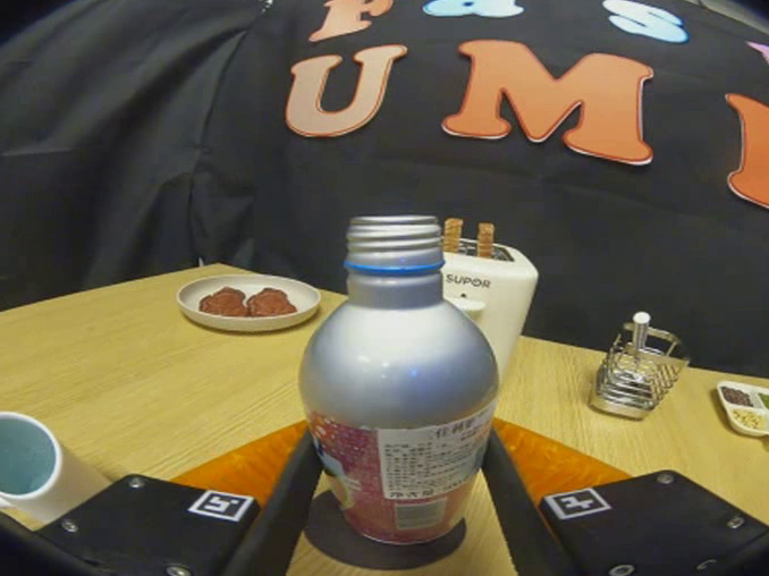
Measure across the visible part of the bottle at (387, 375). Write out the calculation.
True size ≈ 6.1 cm
Edges: (304, 356), (496, 402)
Size in pixels = sqrt((496 - 304)^2 + (402 - 356)^2) = 197 px
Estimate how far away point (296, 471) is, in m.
0.10
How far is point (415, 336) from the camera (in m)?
0.10
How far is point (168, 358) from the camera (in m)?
0.33
